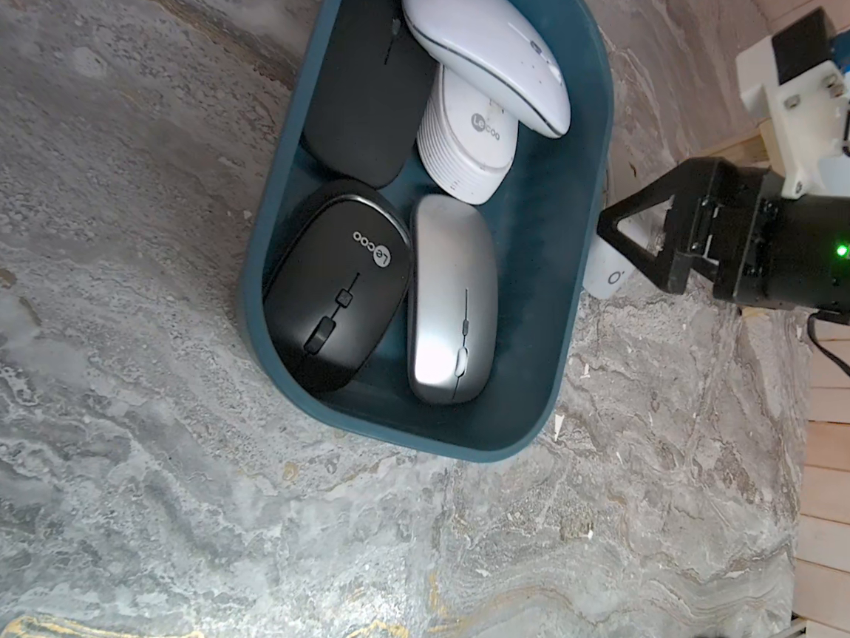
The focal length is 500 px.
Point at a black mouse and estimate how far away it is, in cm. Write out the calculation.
Pixel: (336, 287)
Opposite edges: (282, 259), (392, 317)
Size in pixels = sqrt((392 - 282)^2 + (317 - 259)^2) = 124 px
Real size ≈ 5.4 cm
Distance = focal length * real size / size in pixels = 500 * 5.4 / 124 = 21.8 cm
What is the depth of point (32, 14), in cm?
17.8
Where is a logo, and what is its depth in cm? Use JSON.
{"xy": [381, 250], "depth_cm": 23.4}
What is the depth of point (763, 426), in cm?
60.7
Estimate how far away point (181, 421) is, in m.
0.211
